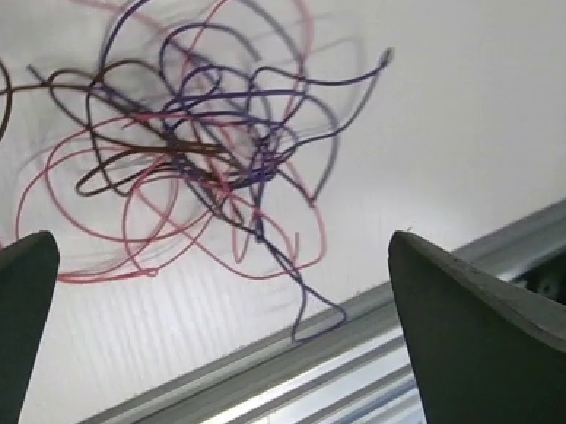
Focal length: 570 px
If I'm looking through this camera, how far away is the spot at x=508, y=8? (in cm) 33.3
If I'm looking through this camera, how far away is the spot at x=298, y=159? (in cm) 30.1
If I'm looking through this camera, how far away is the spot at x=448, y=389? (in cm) 11.4
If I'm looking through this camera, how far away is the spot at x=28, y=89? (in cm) 21.9
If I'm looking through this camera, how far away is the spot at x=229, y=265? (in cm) 30.7
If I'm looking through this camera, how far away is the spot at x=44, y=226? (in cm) 24.6
